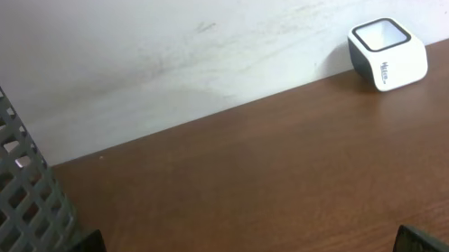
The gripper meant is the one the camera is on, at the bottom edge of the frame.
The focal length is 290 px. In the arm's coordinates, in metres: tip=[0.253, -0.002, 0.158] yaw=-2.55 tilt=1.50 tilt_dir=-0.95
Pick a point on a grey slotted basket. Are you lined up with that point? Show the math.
Grey slotted basket: at (19, 221)
Spot straight below the gripper: below the image
Gap right in the image ≈ -0.277 m
Gap up in the image ≈ 0.152 m
Image right, in the arm's axes = (cos(yaw), sin(yaw)) = (cos(-2.55), sin(-2.55)) = (-0.830, -0.558)
Image up, in the arm's axes = (-sin(yaw), cos(yaw)) = (0.558, -0.830)
Move = gap right * image right + gap up * image up = -0.277 * (-0.830, -0.558) + 0.152 * (0.558, -0.830) = (0.315, 0.028) m
New position = tip + move = (0.253, -0.002) + (0.315, 0.028) = (0.568, 0.026) m
Length of the move = sqrt(0.315^2 + 0.028^2) = 0.316 m
Lined up (within 0.02 m)? 0.316 >= 0.02, so no
